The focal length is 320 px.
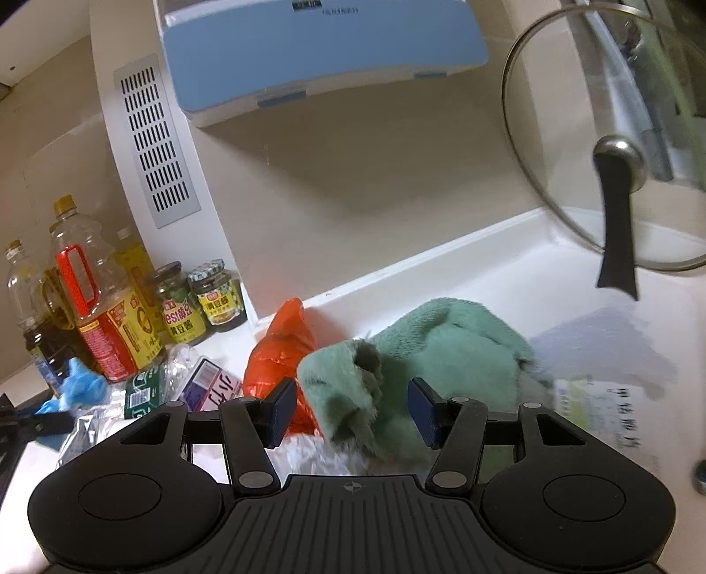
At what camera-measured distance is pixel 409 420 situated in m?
0.180

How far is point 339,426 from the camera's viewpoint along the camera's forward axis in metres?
0.180

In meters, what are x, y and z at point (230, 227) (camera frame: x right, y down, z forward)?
(-0.115, -0.075, 0.299)

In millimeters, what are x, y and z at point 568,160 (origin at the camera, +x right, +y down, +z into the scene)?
(324, -214, 374)

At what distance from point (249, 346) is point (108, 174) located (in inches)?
16.42

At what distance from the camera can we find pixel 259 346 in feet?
0.852

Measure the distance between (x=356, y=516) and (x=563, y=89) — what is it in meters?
0.532

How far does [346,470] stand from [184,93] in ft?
0.909

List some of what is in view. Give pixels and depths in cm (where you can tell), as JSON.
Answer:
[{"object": "glass lid", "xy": [618, 150]}, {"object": "small carton", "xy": [618, 415], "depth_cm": 14.8}, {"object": "green cloth", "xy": [424, 371]}]

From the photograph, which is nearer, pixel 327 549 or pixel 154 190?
pixel 327 549

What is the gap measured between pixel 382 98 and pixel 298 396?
0.305 m

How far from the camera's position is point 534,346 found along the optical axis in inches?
8.53

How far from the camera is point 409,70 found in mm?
240

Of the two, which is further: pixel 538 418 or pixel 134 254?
pixel 134 254

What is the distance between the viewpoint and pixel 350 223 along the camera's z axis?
1.118 feet

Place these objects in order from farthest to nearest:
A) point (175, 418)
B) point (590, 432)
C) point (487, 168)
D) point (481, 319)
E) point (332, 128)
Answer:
point (487, 168), point (332, 128), point (481, 319), point (590, 432), point (175, 418)

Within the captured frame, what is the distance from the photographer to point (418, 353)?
225 millimetres

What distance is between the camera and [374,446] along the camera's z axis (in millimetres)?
167
